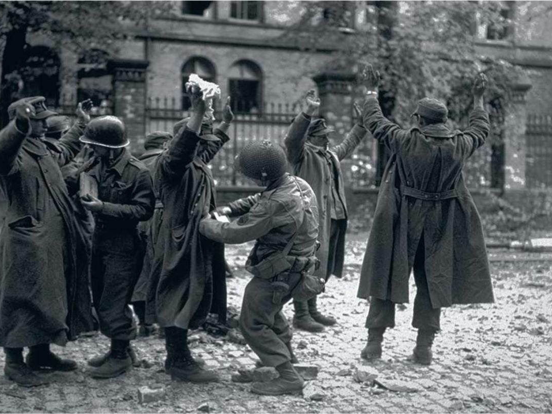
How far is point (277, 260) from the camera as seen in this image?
5371 mm

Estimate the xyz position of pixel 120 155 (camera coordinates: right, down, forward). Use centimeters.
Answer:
(-121, -40, 601)

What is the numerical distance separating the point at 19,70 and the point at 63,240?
12.4 meters

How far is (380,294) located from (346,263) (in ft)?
19.1

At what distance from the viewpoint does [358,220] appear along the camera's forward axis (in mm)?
18038

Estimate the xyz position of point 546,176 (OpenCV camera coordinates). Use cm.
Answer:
(773, -88, 2218)

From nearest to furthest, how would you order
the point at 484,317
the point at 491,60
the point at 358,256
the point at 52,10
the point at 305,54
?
the point at 484,317 → the point at 358,256 → the point at 52,10 → the point at 491,60 → the point at 305,54

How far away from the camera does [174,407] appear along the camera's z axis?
17.3 feet

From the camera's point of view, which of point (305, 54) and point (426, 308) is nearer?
point (426, 308)

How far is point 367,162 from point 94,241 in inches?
522

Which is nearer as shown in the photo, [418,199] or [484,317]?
[418,199]

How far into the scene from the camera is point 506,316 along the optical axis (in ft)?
28.3

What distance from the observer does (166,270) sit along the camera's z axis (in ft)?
18.4

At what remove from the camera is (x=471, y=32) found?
775 inches

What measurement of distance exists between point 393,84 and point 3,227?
1378 cm

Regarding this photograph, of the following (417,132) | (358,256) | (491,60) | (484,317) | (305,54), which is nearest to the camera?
(417,132)

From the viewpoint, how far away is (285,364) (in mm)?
5540

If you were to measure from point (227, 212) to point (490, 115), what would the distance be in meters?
15.8

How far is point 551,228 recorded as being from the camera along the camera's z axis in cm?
1975

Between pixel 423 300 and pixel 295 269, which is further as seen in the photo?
pixel 423 300

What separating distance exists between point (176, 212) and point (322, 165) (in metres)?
2.40

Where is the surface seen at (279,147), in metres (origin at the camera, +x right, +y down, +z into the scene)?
(0.02, -0.42, 5.43)

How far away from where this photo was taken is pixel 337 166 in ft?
26.1
